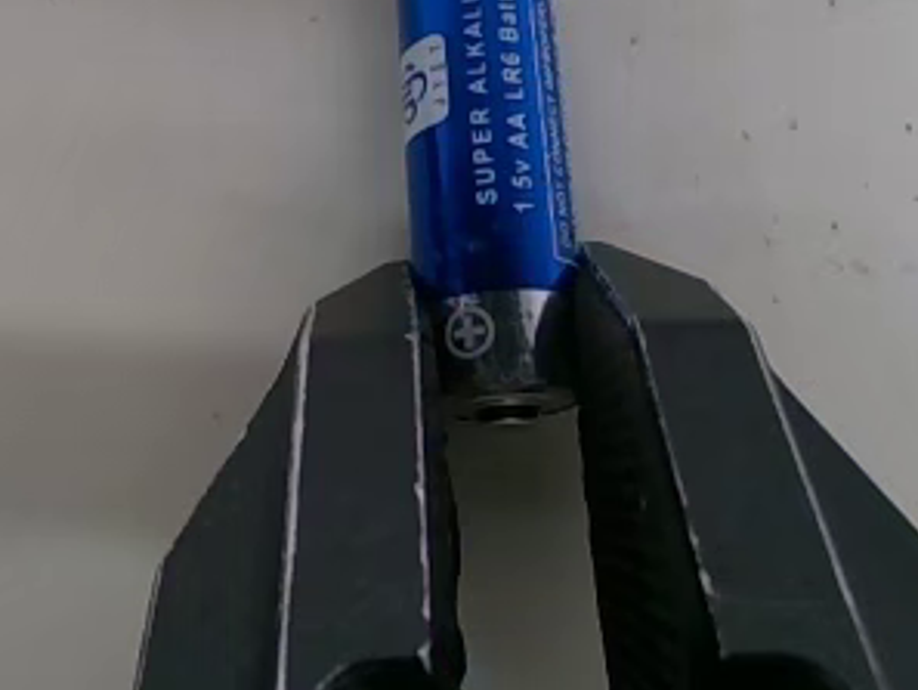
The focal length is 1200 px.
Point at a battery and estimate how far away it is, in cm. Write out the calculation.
Position in the image: (493, 245)
Edge pixels: (407, 141), (564, 130)
Size in the image = sqrt((564 - 407)^2 + (141 - 130)^2) = 157 px
Physical size ≈ 1.3 cm
Distance from the camera = focal length * physical size / size in the image = 1200 * 1.3 / 157 = 9.9 cm
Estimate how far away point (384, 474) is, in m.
0.068
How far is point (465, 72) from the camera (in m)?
0.100
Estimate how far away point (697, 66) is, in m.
0.113
